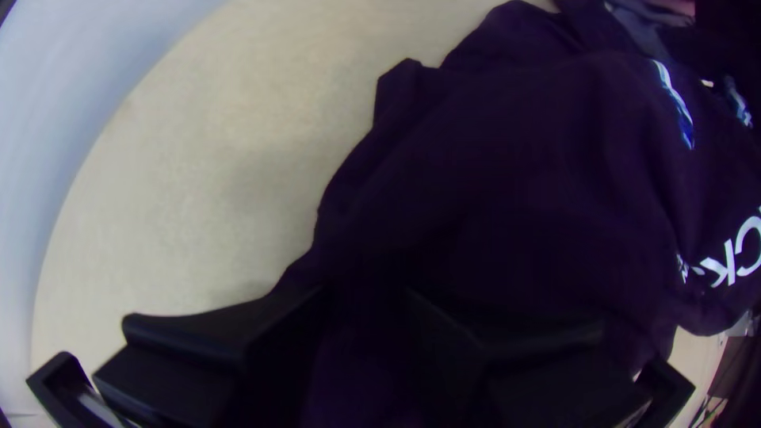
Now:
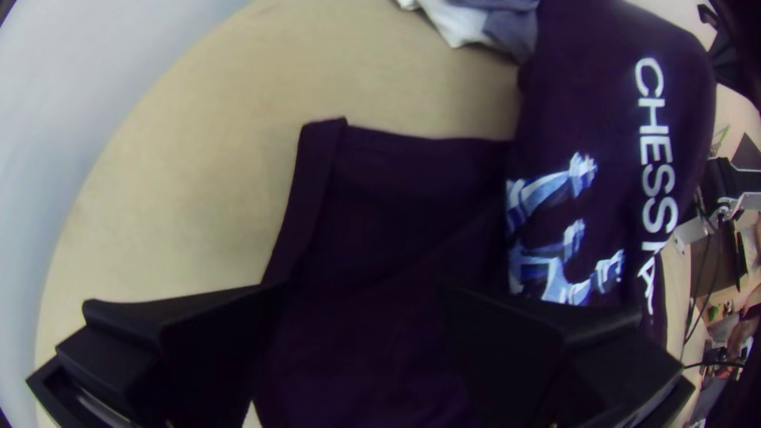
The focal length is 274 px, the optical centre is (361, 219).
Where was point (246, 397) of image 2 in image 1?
on the gripper
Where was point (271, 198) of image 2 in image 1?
[352, 118]
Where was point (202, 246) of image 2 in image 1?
[252, 154]
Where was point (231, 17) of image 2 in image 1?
out of view
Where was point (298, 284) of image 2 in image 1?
[356, 230]
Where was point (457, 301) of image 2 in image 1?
on the gripper
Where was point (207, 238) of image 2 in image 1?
[260, 146]
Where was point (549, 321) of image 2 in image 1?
on the gripper
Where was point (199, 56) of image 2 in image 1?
out of view
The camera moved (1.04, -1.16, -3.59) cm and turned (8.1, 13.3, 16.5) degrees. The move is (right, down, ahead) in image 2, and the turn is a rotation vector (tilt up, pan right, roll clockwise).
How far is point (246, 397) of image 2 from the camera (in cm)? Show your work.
Same point in image 1: it moves with the camera, so can't triangulate
Depth ≈ 7.0 cm
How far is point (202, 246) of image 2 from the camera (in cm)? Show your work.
Same point in image 1: (252, 154)
Lens distortion: too large to triangulate
Depth ≈ 15.4 cm
